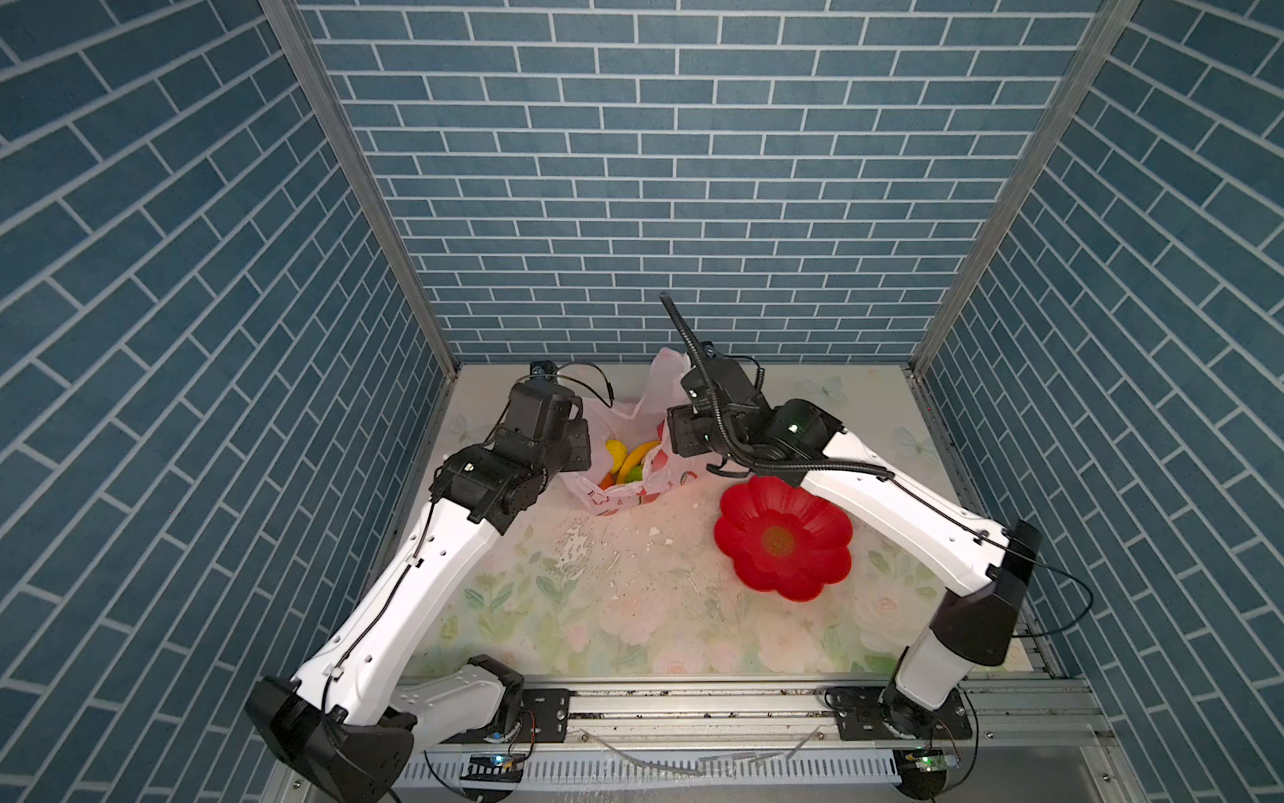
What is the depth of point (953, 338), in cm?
114.1
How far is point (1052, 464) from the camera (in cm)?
85.2
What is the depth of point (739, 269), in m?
1.062
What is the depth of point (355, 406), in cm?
88.8
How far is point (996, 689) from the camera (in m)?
0.790
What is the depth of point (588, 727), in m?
0.746
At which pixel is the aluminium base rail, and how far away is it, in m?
(792, 739), 0.742 m
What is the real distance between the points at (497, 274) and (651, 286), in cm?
33.4
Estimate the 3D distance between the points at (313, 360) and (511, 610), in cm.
52.3
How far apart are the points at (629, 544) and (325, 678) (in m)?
0.588
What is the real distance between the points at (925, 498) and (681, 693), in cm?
53.9
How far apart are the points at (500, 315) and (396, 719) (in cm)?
88.8
